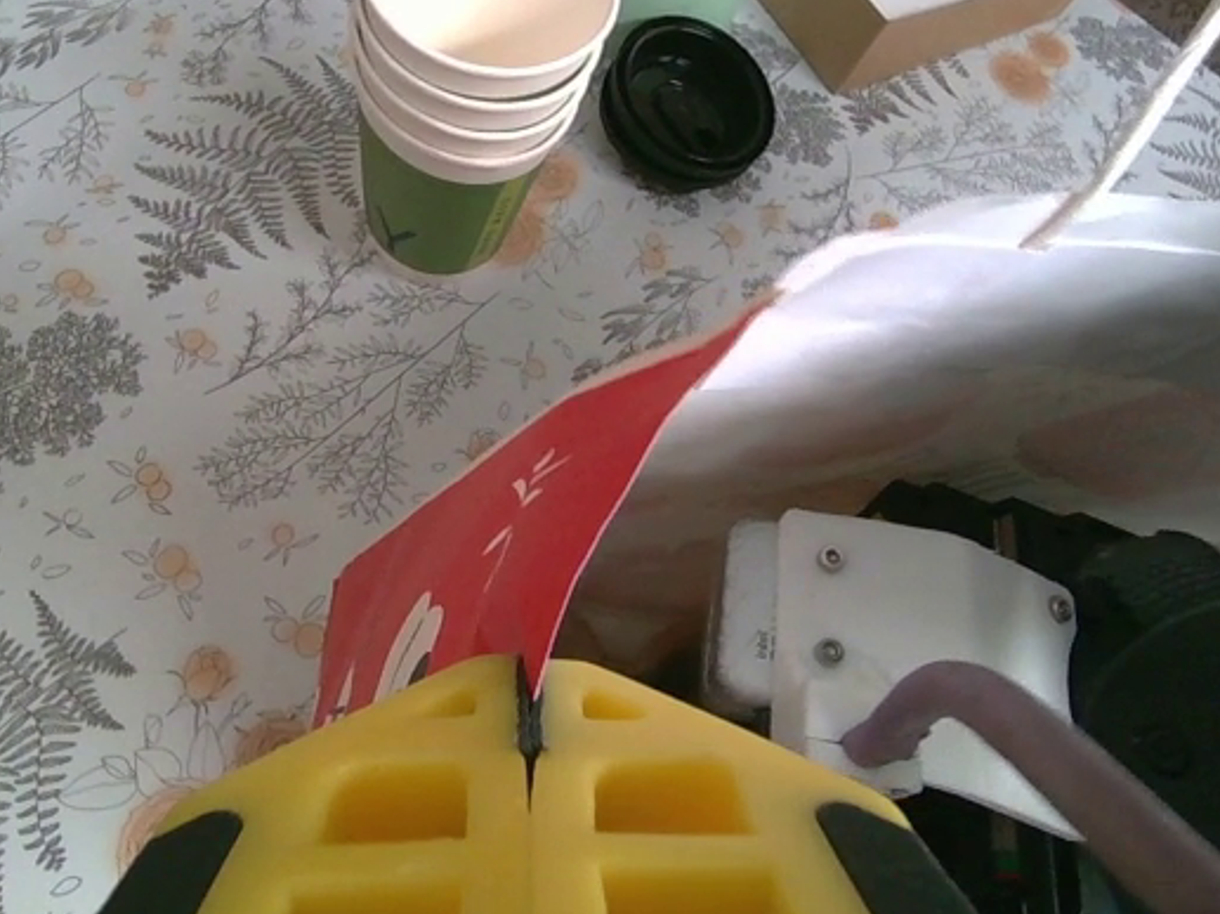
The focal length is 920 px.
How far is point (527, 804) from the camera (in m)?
0.065
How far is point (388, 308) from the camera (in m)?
0.419
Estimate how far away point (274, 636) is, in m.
0.350
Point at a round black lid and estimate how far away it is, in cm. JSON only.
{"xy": [687, 107], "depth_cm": 48.1}
